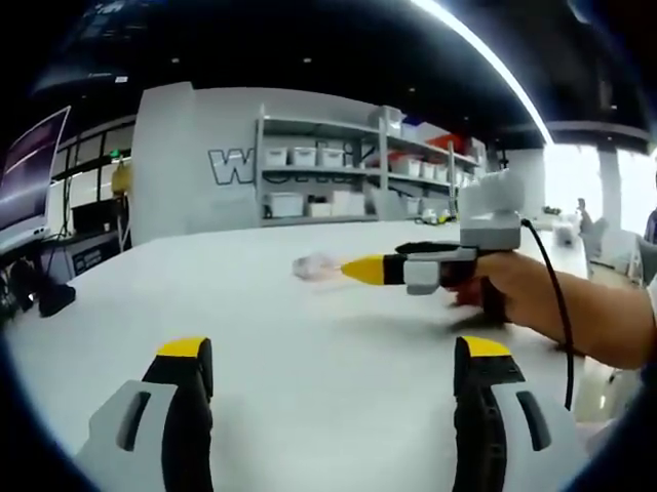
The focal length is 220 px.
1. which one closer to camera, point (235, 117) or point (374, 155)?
point (235, 117)
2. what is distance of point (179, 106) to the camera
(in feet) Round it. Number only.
6
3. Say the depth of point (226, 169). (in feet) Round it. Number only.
8
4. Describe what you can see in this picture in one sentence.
Two yellow-tipped gripper jaws frame a white tabletop in a workspace, where a person's hand reaches in from the right with another yellow-tipped device, and shelves of bins stand in the background.
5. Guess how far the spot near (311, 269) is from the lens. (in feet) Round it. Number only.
1
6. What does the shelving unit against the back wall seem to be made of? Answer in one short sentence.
It seems to be made of grey metal.
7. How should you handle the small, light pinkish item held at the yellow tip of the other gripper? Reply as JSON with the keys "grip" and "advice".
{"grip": "gentle", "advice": "Close slowly on a free edge, avoid squeezing hard, and don't pull until the other gripper lets go."}
